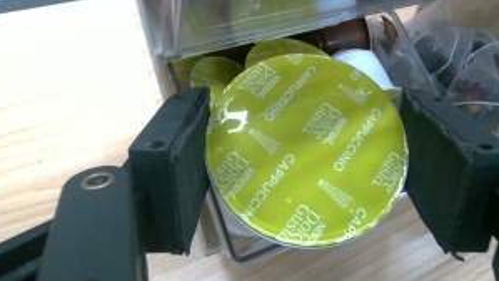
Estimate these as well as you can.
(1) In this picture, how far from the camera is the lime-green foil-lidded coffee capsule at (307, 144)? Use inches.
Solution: 3.3in
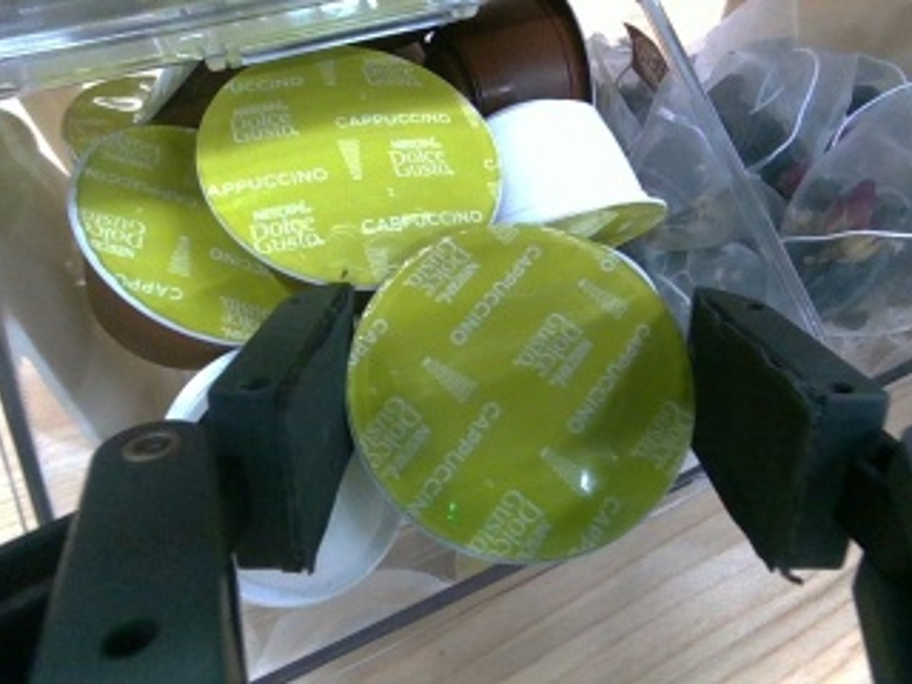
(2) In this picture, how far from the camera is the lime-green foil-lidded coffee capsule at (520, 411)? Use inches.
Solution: 3.2in
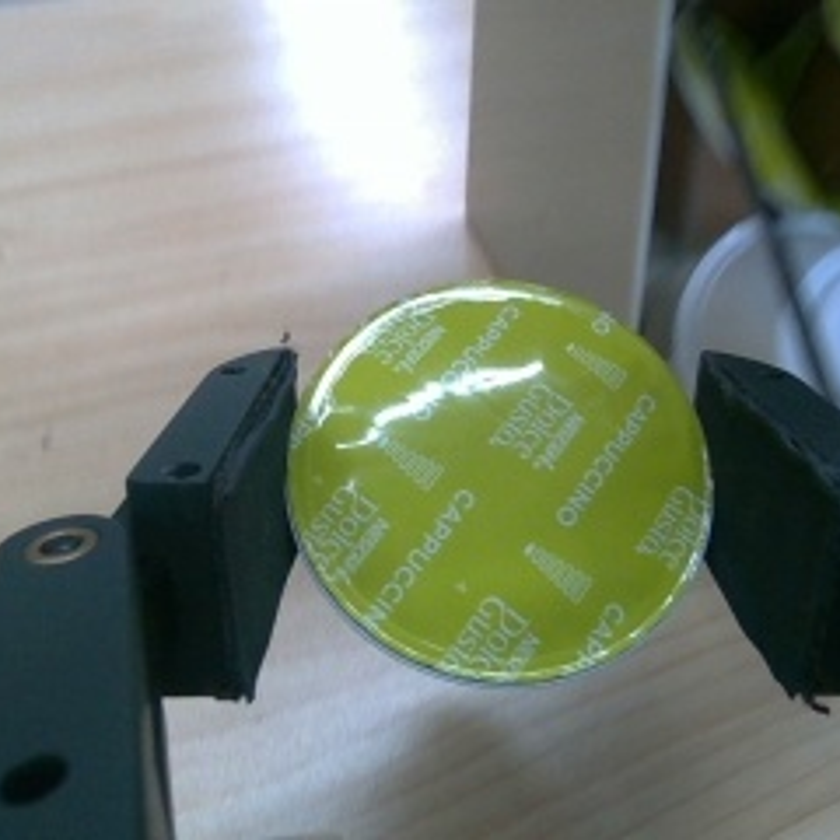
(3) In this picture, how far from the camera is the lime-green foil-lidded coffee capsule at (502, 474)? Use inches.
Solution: 3.2in
